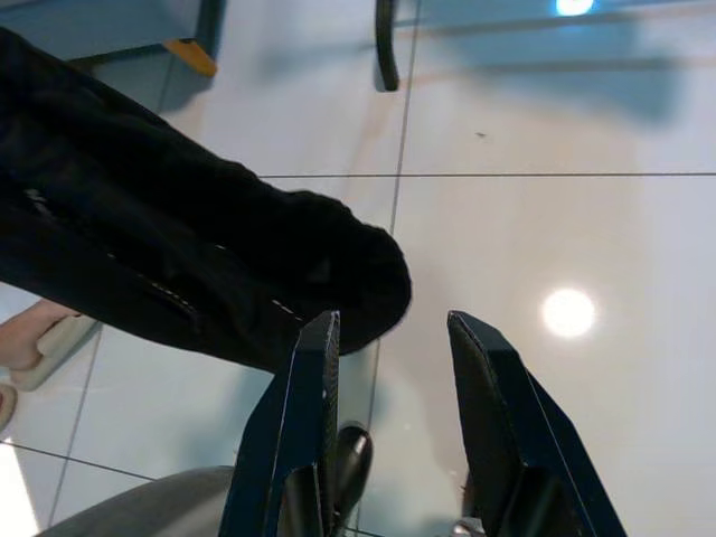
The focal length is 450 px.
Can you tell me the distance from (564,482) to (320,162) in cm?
85.1

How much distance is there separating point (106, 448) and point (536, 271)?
84.3cm

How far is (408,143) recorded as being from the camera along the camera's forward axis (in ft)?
2.752

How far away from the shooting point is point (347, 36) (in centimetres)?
93.6

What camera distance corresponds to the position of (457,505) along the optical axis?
2.158 feet

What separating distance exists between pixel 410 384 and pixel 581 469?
0.673m

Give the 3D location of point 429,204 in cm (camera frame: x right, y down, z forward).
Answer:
(12.8, -10.6, 80.0)

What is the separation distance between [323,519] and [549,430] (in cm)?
4.2

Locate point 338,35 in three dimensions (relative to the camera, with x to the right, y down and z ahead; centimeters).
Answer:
(-3.8, -47.9, 94.3)

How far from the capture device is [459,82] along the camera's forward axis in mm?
843

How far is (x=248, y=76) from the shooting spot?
983 millimetres

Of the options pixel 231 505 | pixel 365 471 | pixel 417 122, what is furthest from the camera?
pixel 417 122

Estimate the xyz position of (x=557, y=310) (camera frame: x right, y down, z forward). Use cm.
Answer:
(31.0, 7.2, 69.6)

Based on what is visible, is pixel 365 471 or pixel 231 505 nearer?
pixel 231 505

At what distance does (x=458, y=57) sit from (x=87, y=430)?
101.2 cm

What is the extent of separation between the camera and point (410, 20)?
2.973 feet

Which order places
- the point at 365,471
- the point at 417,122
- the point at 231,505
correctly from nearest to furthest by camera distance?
the point at 231,505, the point at 365,471, the point at 417,122

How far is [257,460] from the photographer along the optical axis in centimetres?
7.0

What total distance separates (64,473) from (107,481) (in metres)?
0.103

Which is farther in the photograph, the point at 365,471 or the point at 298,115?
the point at 298,115

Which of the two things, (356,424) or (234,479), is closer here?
(234,479)

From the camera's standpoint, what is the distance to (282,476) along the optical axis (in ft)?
0.219

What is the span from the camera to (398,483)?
2.253 ft
